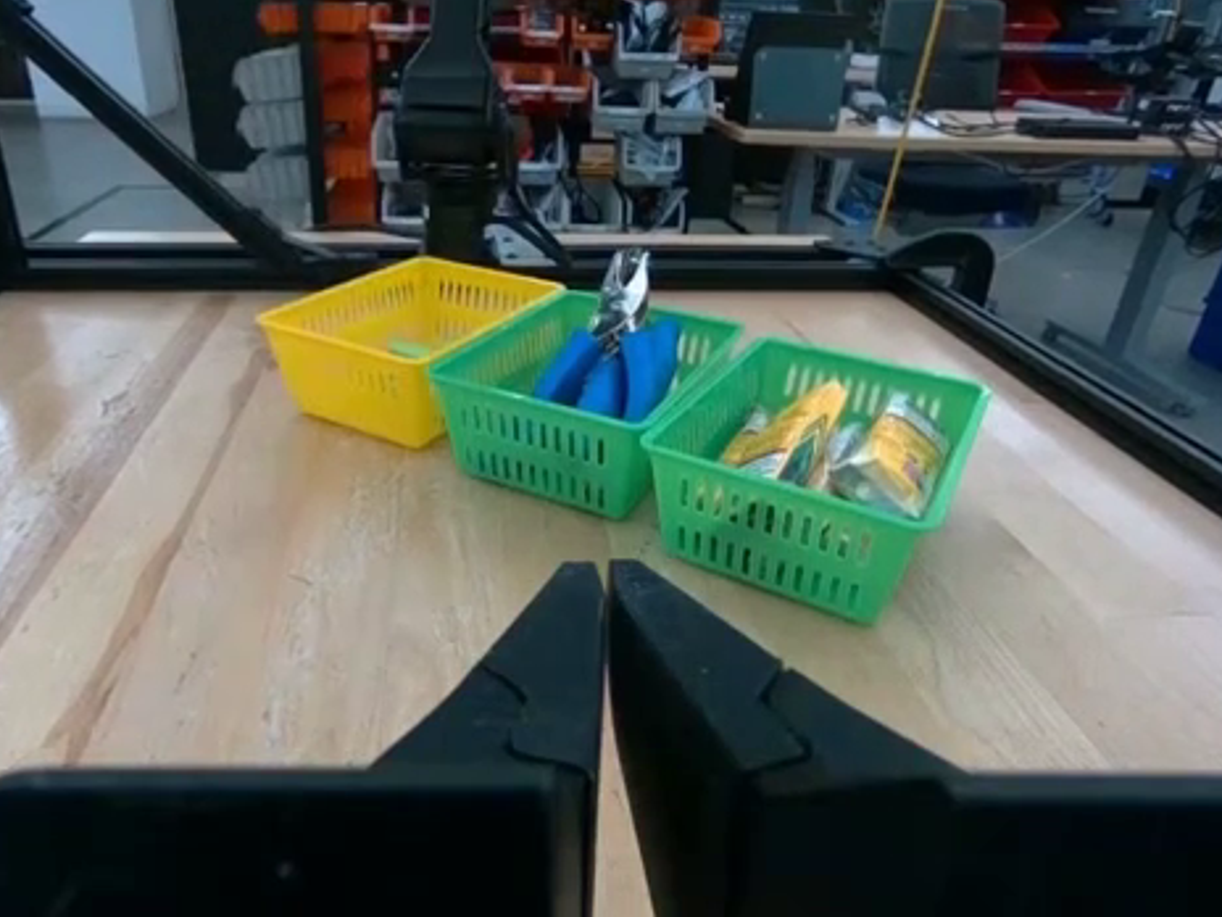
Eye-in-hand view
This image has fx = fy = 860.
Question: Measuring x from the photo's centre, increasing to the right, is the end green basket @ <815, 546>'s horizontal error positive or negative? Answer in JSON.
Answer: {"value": "positive"}

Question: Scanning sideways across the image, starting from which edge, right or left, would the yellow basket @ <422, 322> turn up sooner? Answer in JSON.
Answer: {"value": "left"}

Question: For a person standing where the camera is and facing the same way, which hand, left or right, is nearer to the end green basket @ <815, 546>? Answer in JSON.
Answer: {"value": "right"}

